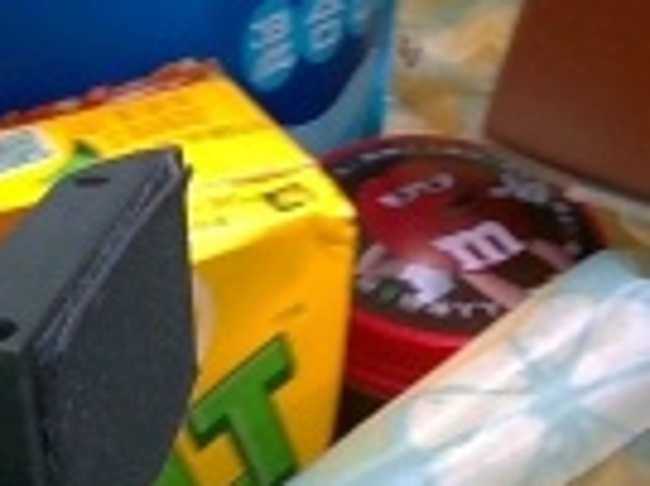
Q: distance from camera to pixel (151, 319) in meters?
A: 0.097
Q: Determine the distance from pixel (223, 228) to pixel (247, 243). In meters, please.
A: 0.004
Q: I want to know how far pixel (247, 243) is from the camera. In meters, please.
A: 0.142
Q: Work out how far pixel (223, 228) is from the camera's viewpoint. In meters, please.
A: 0.141
